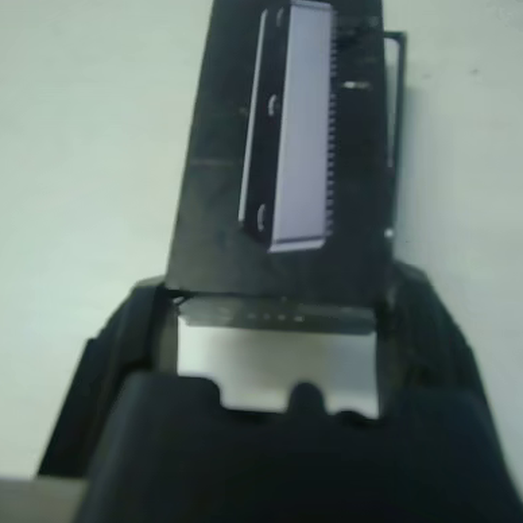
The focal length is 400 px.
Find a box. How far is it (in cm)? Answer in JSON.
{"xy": [285, 247], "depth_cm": 9.3}
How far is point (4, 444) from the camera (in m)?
0.128
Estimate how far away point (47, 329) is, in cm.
14.2
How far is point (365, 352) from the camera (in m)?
0.127
